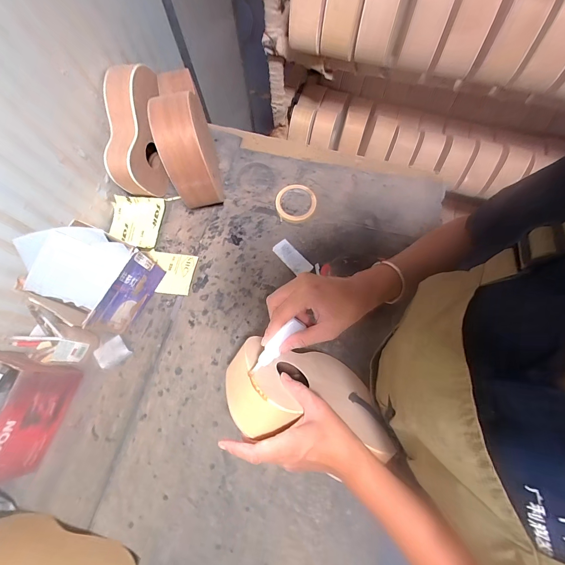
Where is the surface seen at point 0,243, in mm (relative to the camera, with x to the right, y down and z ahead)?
(-497, -68, 504)

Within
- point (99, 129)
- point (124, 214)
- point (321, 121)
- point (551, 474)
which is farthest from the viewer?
point (321, 121)

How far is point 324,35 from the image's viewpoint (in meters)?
0.60

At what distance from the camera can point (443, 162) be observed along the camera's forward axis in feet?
2.75

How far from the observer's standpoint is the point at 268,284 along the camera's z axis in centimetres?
66.4

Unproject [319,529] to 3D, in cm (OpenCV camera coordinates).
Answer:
(6.7, 44.5, 51.5)

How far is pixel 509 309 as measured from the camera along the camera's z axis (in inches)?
8.69

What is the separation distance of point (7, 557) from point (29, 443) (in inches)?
6.28

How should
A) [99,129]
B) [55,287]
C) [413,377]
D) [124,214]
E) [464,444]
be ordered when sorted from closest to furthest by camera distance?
[464,444] → [413,377] → [55,287] → [99,129] → [124,214]

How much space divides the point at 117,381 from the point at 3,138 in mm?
475

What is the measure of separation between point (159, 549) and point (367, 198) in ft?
2.73

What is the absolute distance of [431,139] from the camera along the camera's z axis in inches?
33.66

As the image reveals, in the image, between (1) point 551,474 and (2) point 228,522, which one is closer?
(1) point 551,474

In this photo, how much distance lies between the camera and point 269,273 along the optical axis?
669 mm

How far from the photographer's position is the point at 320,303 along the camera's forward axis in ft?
1.08

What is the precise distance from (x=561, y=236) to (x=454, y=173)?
2.409 feet

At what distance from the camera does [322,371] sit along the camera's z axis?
1.637ft

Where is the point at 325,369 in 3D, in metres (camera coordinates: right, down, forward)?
(0.078, 0.157, 0.515)

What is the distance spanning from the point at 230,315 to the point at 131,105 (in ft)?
1.57

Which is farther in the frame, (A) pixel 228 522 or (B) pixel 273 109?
(B) pixel 273 109

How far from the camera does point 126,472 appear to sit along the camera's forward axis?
0.56 m

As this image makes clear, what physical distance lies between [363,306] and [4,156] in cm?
61.7
